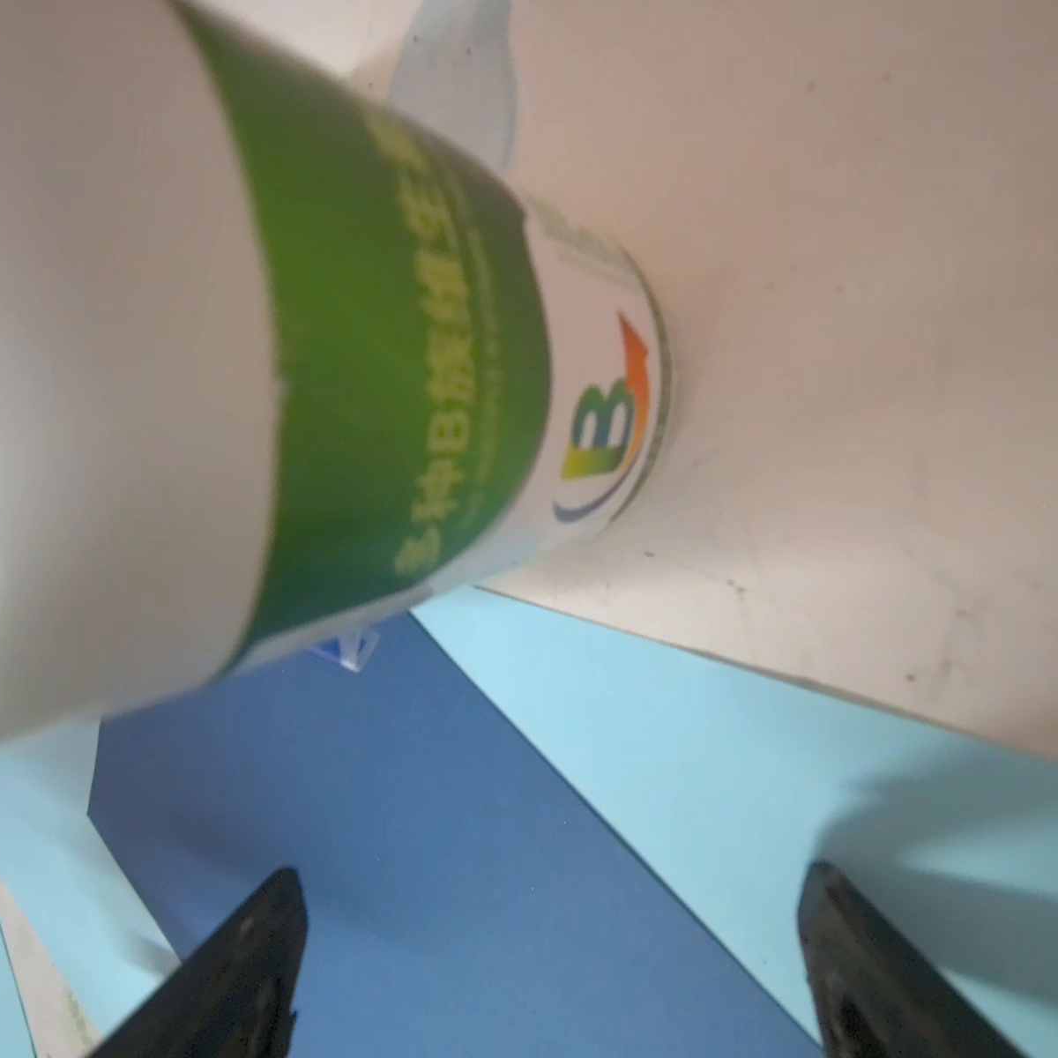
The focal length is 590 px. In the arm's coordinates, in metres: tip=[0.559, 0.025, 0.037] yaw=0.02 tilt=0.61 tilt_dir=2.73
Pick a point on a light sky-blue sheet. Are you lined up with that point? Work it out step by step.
Light sky-blue sheet: at (726, 760)
Going straight down, the gripper lands at: (627, 798)
Gap right in the image ≈ 0.019 m
Gap up in the image ≈ 0.014 m
Image right, in the arm's axes = (cos(yaw), sin(yaw)) = (cos(0.02), sin(0.02)) = (1.000, 0.020)
Image up, in the arm's axes = (-sin(yaw), cos(yaw)) = (-0.020, 1.000)
Move = gap right * image right + gap up * image up = 0.019 * (1.000, 0.020) + 0.014 * (-0.020, 1.000) = (0.019, 0.014) m
New position = tip + move = (0.559, 0.025) + (0.019, 0.014) = (0.578, 0.039) m
Distance to move = sqrt(0.019^2 + 0.014^2) = 0.024 m
Lined up (within 0.02 m)? 0.024 >= 0.02, so no
